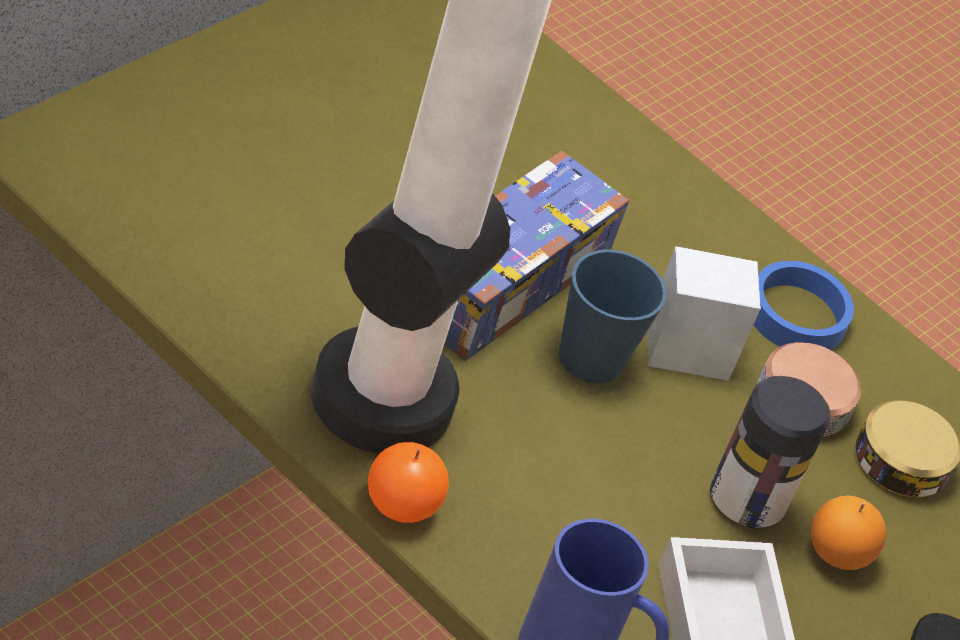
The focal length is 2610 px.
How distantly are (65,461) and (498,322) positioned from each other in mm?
736

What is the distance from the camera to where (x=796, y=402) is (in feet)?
6.803

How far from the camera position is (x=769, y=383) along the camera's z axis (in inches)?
81.95

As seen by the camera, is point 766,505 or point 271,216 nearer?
point 766,505

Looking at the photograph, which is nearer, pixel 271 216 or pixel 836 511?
pixel 836 511

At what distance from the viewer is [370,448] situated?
2090 mm

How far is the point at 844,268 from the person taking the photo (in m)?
3.640

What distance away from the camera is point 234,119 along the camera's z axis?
91.88 inches

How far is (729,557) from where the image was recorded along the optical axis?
6.816 ft

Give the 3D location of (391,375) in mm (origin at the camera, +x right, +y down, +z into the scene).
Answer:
(-70, 44, 2065)

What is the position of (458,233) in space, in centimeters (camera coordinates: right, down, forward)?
(-1.6, -6.5, 195.6)

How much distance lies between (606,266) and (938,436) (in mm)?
317

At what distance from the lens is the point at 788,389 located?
6.830 feet

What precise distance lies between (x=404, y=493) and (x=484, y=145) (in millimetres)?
295

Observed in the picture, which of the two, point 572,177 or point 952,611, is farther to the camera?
point 572,177

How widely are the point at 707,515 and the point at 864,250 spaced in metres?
1.602

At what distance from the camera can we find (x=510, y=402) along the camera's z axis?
217.2 cm
